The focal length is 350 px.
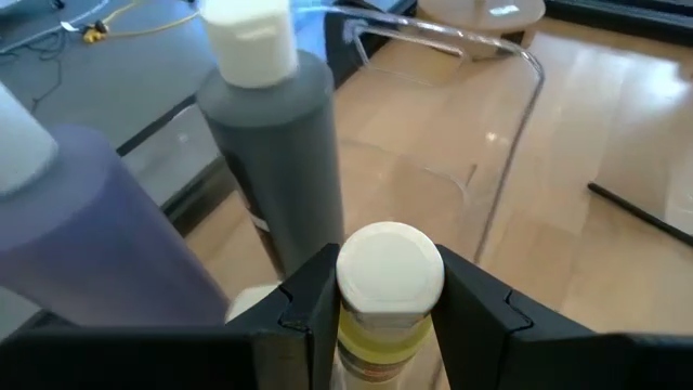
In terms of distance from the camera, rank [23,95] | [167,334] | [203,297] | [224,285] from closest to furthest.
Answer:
[167,334], [203,297], [224,285], [23,95]

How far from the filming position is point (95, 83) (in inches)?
71.72

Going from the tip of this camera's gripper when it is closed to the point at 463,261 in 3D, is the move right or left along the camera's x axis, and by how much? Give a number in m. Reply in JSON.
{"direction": "right", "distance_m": 0.020}

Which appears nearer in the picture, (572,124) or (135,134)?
(572,124)

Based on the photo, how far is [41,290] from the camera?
10.1 cm

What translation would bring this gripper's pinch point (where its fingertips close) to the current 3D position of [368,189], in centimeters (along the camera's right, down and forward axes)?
(0.5, -2.6, 16.4)

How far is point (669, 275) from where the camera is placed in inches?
8.74

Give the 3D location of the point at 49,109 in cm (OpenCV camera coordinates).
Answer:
(-147.2, -43.3, 169.7)

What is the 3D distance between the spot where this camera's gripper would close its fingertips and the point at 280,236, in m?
0.070

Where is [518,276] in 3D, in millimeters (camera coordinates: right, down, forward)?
(109, 51, 225)

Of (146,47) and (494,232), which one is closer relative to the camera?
(494,232)

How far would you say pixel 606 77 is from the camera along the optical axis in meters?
0.352

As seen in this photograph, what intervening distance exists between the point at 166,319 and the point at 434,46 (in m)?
0.374

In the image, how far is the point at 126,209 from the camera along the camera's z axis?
0.104 meters

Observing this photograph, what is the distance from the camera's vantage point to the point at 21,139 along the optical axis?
0.282 ft

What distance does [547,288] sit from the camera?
0.720 feet

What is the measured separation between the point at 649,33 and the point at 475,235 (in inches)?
14.05

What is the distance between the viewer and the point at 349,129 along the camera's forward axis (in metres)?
0.315

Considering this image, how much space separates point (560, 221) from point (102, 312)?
270 millimetres

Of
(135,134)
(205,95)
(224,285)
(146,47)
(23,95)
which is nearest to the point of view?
(205,95)

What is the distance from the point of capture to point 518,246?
239 mm

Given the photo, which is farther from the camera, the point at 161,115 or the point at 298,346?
the point at 161,115

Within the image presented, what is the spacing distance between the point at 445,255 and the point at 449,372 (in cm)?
2.9

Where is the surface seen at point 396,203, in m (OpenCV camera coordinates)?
(0.035, 0.003, 0.264)

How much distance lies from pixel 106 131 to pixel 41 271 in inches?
72.30

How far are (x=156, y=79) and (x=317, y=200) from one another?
80.70 inches

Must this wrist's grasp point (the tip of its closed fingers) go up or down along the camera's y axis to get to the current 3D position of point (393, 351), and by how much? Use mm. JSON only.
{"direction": "down", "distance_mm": 23}
